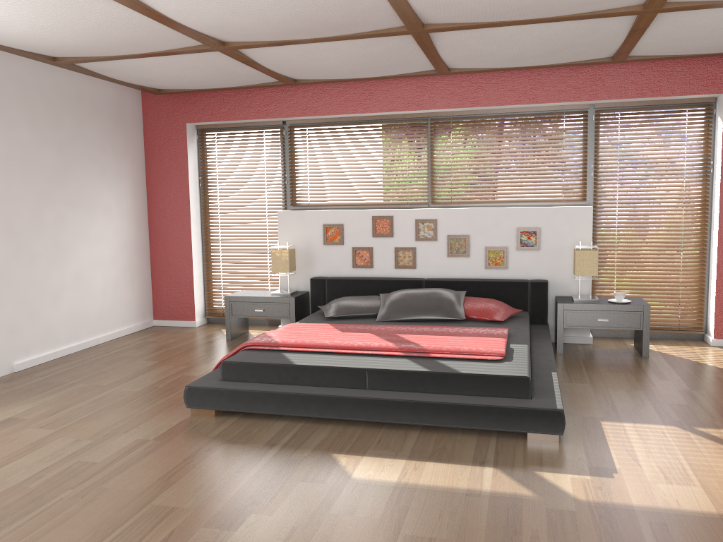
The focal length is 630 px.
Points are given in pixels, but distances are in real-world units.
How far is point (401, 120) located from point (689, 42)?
8.30ft

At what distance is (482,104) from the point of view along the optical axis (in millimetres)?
5603

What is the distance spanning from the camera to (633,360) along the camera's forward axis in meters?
4.91

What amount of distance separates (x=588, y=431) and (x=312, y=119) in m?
4.03

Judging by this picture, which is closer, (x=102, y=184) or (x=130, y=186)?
(x=102, y=184)

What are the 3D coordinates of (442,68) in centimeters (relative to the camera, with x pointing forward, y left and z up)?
(521, -67, 168)

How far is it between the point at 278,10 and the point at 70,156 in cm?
294

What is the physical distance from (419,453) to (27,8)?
3177 mm

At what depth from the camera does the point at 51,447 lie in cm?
333

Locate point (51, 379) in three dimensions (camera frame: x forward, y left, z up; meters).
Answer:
(4.66, 2.31, -0.81)

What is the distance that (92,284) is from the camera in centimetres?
575

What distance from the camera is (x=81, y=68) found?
16.4ft

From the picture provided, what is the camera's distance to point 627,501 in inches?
103

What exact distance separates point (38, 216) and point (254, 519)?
3.69 metres

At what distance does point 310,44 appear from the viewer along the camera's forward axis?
4.35 metres

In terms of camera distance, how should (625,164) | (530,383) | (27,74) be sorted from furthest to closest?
(625,164) > (27,74) > (530,383)

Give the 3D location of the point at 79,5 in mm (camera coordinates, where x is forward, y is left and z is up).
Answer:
(3415, 1538, 1450)

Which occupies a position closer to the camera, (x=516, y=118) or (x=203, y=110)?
(x=516, y=118)

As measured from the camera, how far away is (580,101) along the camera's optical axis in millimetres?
5398

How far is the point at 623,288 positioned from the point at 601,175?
1.04 meters

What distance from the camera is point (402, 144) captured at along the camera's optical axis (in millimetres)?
5995

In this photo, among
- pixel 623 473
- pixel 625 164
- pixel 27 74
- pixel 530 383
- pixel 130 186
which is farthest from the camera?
pixel 130 186

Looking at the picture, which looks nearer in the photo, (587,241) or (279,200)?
(587,241)
